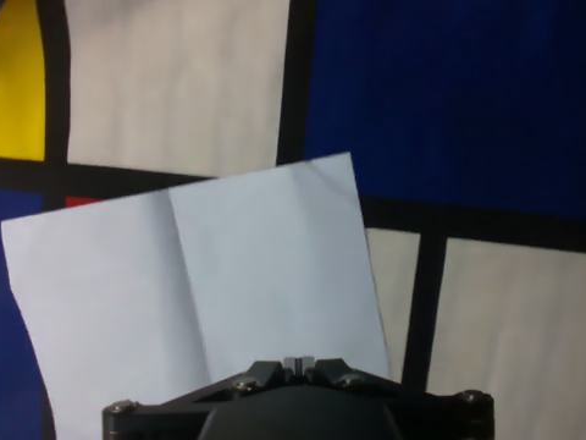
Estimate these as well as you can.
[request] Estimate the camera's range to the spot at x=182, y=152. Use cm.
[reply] Approx. 43.2 centimetres
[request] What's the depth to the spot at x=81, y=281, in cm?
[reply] Approx. 45.8 centimetres
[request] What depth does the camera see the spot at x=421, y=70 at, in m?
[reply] Approx. 0.404 metres
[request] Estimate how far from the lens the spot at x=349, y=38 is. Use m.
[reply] Approx. 0.405 metres
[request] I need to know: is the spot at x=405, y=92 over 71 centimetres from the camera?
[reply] No
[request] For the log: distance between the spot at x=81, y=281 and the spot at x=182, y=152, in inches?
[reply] Approx. 5.4 inches
